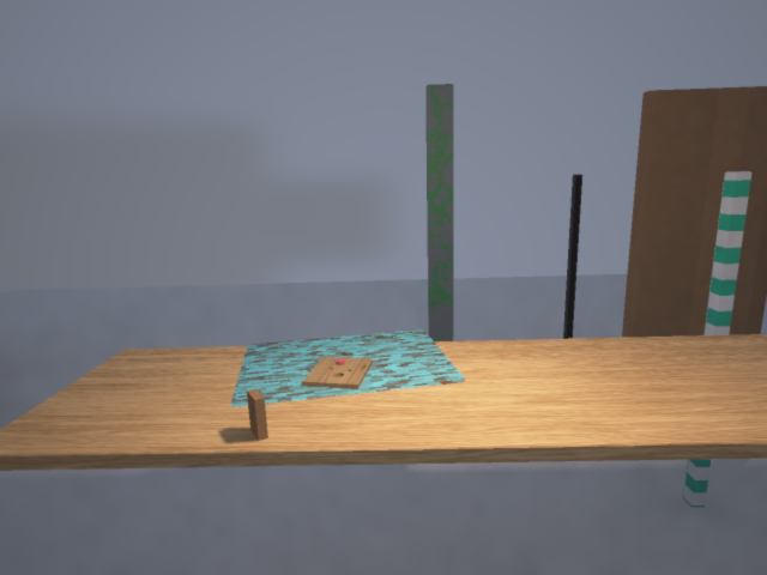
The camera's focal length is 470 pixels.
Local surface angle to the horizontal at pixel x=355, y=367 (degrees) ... 1
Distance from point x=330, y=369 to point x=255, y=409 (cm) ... 29.2
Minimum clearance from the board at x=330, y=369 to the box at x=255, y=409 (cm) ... 17.4
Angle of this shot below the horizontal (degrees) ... 13
